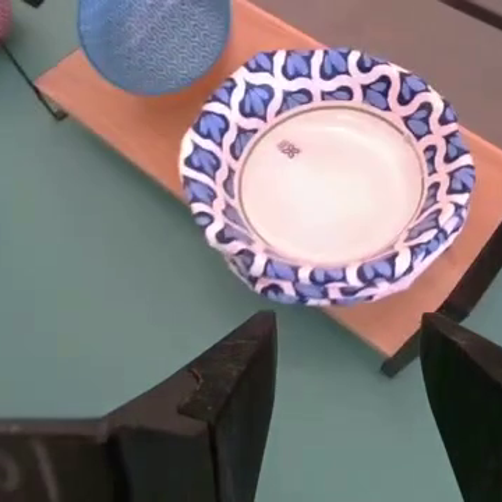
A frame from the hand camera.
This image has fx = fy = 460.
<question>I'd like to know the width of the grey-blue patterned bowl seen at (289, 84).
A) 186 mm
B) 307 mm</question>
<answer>A) 186 mm</answer>
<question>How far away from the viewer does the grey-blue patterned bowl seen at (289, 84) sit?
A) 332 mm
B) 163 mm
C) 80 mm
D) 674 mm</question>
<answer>A) 332 mm</answer>
